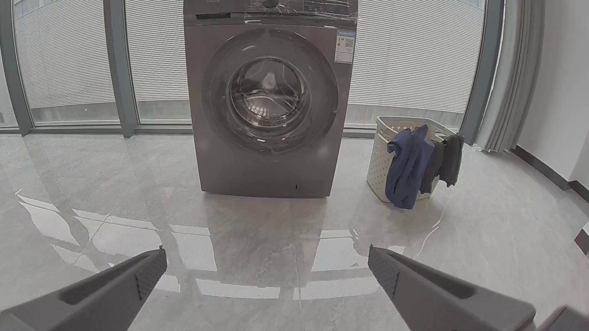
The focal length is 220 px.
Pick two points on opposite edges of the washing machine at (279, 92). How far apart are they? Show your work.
Physical size ≈ 57.6 cm
Edge pixels: (188, 90), (348, 94)
Size in pixels = √((348 - 188)² + (94 - 90)²) = 160 px
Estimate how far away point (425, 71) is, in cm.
141.6
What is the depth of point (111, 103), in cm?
153.5
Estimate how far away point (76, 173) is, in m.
1.062
